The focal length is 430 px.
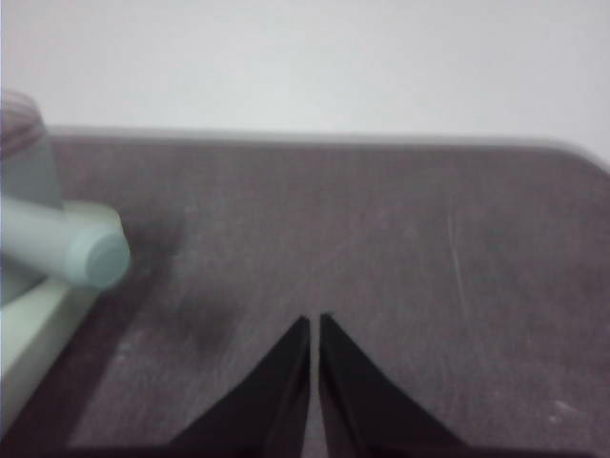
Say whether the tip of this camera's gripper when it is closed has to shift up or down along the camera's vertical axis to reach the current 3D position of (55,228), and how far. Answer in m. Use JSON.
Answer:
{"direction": "up", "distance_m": 0.029}

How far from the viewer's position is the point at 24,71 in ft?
2.182

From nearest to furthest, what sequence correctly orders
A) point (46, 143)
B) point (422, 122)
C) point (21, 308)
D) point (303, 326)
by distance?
point (303, 326)
point (21, 308)
point (46, 143)
point (422, 122)

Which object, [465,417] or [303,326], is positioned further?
[465,417]

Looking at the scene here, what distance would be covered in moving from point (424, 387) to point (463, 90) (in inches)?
20.18

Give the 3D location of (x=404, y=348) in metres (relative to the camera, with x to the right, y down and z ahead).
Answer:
(0.063, 0.083, 0.296)

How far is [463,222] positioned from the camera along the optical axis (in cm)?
45.6

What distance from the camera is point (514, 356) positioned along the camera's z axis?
0.293 metres

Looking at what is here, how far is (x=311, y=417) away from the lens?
9.68 inches

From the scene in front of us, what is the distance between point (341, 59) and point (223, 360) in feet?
1.629

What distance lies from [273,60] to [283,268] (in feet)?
1.279

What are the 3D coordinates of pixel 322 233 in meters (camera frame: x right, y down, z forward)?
(0.010, 0.006, 0.429)

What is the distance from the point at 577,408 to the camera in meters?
0.258

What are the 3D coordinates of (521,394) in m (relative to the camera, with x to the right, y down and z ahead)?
(0.129, 0.103, 0.266)

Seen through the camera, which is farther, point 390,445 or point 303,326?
point 303,326

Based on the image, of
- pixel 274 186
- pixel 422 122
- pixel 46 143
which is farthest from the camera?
pixel 422 122

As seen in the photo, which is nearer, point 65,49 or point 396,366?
point 396,366

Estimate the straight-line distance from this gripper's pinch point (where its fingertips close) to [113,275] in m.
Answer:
0.116

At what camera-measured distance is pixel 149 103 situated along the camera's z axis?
2.237 feet

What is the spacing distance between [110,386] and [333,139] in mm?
517

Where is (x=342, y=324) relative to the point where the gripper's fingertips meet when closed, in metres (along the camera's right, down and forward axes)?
(0.021, 0.042, 0.192)

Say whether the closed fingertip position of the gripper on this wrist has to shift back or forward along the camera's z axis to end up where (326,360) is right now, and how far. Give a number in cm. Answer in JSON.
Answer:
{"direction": "back", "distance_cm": 2.5}

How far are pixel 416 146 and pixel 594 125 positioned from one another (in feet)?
0.895

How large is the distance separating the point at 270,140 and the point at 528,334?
0.477 metres

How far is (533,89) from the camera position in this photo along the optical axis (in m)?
0.643

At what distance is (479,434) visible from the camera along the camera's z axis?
0.791 feet

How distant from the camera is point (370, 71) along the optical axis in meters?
0.641
